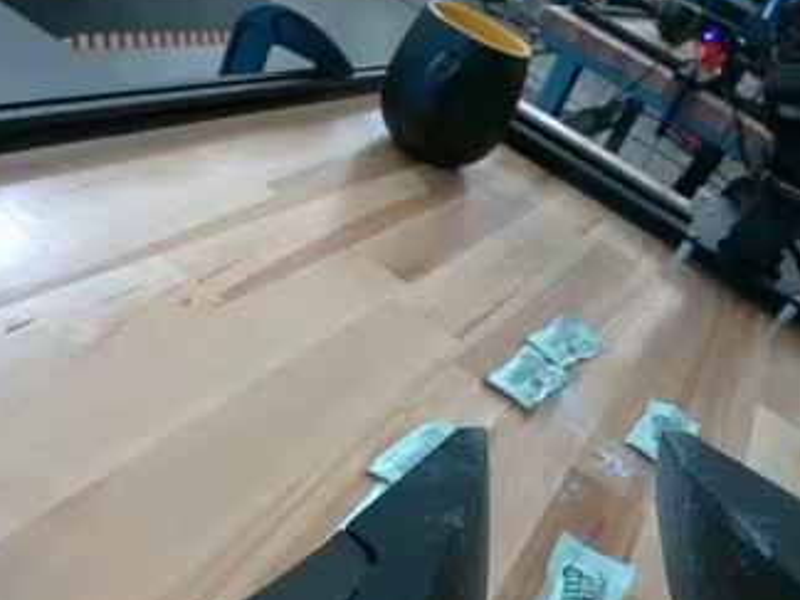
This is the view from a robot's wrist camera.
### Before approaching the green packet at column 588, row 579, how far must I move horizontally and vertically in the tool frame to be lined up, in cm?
right by 2.2, down by 15.3

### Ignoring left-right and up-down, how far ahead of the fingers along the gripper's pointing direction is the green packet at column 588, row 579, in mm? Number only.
181

